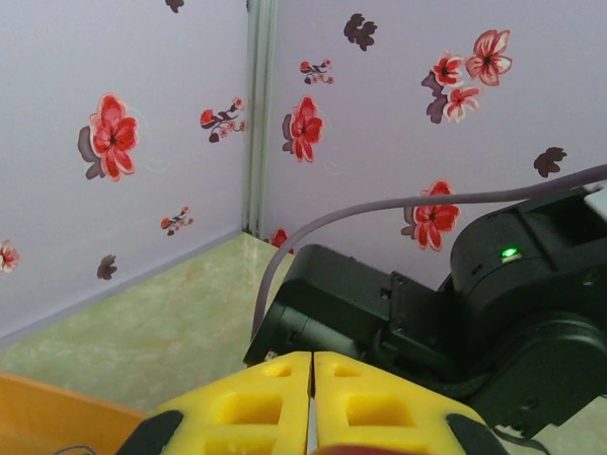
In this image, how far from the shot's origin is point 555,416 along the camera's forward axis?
14.6cm

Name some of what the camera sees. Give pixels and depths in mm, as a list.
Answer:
- orange tray [29,410]: 378 mm

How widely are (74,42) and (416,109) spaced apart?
468mm

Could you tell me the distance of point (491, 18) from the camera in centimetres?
51.0

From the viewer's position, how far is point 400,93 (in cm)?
60.7

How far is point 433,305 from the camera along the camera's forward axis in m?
0.198

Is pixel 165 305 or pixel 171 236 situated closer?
pixel 165 305

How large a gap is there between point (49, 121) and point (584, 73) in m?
0.655

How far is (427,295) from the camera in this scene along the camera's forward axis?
20.4 centimetres

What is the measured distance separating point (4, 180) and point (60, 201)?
70 mm

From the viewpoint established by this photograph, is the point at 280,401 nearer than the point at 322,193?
Yes

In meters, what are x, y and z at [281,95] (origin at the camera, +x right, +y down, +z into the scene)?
(-0.041, -0.242, 0.729)

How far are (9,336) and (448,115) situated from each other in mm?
667

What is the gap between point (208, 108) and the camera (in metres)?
0.676

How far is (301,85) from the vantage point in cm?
69.8

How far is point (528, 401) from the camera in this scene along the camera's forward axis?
0.145m

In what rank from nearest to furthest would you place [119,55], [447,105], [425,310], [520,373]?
[520,373], [425,310], [119,55], [447,105]

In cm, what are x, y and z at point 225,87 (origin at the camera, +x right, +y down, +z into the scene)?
(-13.6, -24.4, 69.2)
